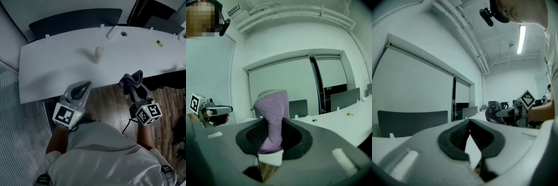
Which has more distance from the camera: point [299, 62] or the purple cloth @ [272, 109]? point [299, 62]
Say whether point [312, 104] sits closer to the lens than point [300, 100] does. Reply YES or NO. NO
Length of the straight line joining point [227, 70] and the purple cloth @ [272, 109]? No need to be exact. ~113 centimeters
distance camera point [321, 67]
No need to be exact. ~87 centimeters
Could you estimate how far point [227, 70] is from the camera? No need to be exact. ~68 centimeters
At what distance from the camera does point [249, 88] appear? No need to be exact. ~116 centimeters
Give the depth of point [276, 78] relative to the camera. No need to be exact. ~99 centimeters
